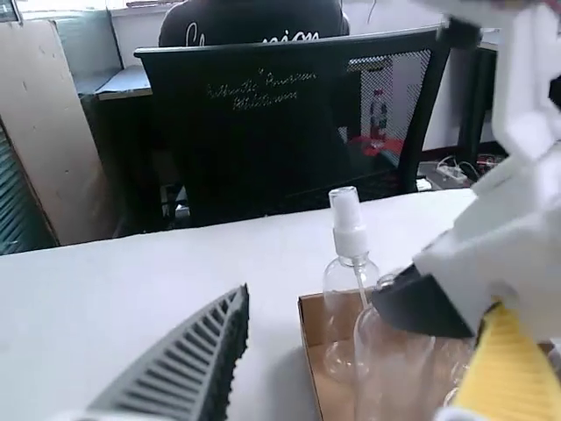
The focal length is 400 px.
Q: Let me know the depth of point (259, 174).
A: 0.630 metres
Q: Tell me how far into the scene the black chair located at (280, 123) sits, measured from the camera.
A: 0.589 metres
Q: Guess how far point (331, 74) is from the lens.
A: 0.563 metres
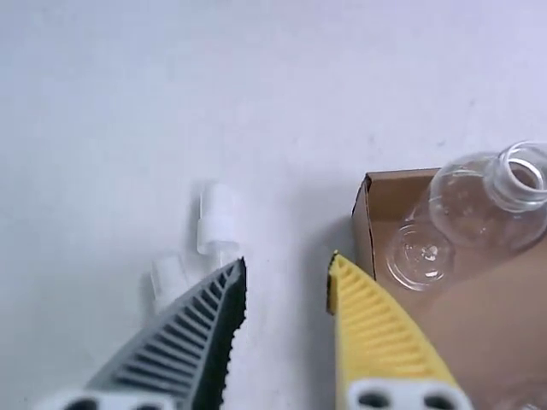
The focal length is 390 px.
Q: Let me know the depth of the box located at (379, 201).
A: 0.203 metres
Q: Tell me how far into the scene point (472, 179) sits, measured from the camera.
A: 0.133 metres
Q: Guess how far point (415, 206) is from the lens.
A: 0.198 metres
